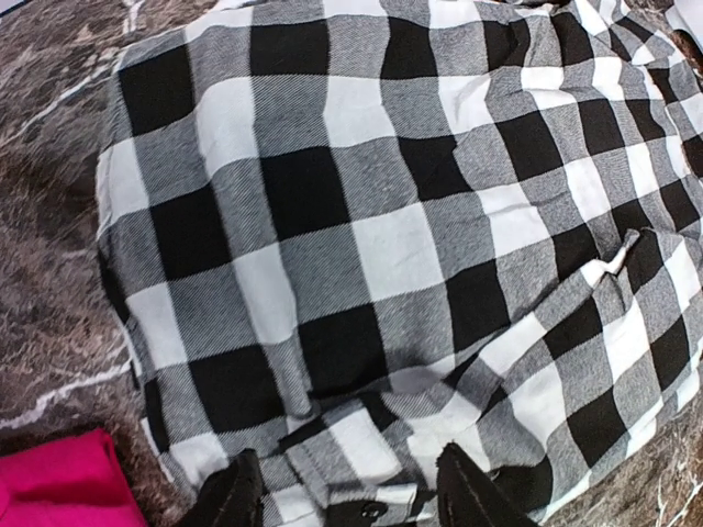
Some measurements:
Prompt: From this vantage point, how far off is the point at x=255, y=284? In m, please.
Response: About 0.161 m

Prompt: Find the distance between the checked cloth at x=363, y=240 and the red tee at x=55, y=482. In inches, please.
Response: About 8.0 in

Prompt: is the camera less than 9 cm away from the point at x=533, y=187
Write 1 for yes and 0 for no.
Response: 0

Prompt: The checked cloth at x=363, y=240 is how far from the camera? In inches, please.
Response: About 6.9 in

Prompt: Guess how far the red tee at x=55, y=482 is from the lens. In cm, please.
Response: About 13.0 cm

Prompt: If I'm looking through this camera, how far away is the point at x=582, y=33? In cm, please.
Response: About 20.3 cm

